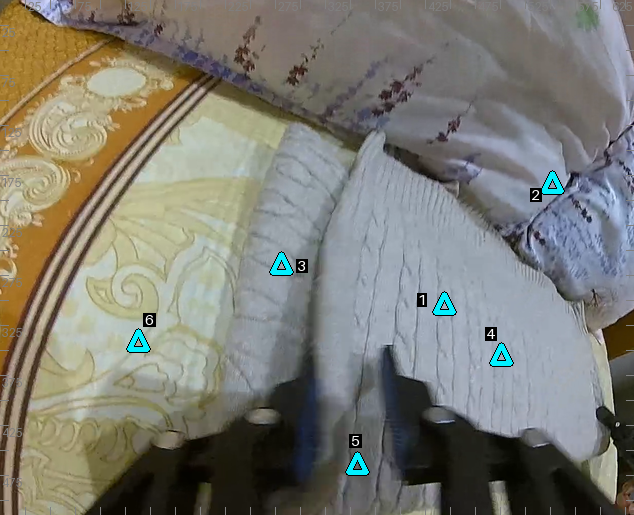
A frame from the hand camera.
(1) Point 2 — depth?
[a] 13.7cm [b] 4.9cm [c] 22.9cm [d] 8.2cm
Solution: c
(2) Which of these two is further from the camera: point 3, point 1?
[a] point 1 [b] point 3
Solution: a
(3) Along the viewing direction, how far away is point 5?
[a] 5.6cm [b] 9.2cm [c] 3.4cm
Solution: b
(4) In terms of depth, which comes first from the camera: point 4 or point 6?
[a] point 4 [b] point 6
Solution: b
